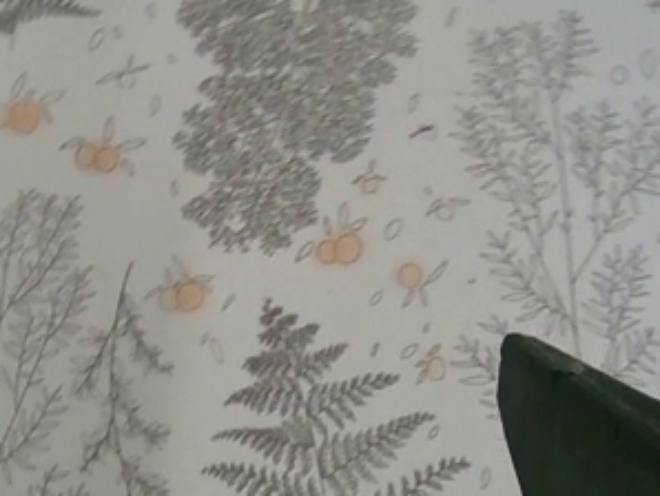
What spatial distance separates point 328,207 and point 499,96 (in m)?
0.075

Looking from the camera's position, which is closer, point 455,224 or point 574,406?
point 574,406

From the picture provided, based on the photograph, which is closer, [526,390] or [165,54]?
[526,390]

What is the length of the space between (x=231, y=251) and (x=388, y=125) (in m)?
0.075

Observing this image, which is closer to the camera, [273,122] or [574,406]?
[574,406]

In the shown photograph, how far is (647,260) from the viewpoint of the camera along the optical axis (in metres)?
0.323

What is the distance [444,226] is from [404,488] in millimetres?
94

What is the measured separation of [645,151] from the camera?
32.8cm

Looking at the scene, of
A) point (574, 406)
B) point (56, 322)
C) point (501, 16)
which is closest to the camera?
point (574, 406)

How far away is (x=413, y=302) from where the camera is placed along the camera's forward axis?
1.042 feet

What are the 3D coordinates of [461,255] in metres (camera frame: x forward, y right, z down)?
(0.321, 0.046, 0.003)

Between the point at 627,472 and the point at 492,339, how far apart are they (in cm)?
21.6

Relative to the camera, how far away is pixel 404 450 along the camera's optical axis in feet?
1.016

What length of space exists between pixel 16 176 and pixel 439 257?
16.1cm

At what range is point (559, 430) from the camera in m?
0.123

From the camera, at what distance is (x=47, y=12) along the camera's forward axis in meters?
0.329

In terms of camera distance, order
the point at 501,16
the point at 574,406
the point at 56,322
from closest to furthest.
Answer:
the point at 574,406 < the point at 56,322 < the point at 501,16

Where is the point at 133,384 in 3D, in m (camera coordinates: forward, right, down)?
(0.310, -0.071, 0.050)

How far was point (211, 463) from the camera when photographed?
30.7 centimetres

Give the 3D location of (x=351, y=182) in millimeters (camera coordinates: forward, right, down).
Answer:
(323, 7, -24)

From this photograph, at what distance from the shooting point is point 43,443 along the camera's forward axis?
0.305 metres

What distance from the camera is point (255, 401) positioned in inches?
12.22
